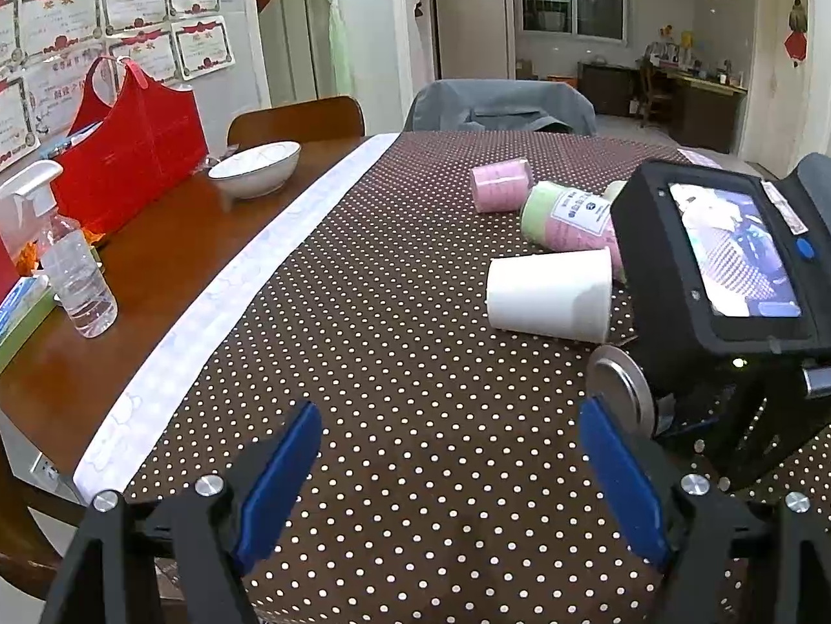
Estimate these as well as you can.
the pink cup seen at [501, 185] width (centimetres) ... 7
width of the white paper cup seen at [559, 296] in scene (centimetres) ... 6
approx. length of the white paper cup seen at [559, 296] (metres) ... 0.08
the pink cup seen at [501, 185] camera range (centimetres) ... 43
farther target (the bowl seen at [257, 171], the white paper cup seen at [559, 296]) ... bowl
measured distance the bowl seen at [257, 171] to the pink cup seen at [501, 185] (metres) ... 0.37
